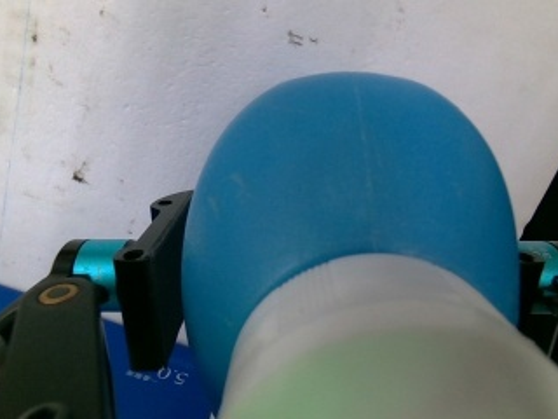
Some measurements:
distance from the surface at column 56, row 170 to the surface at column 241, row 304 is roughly 7.5 inches
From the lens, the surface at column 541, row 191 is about 8.5 inches away.
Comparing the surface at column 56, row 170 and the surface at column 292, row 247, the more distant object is the surface at column 56, row 170.
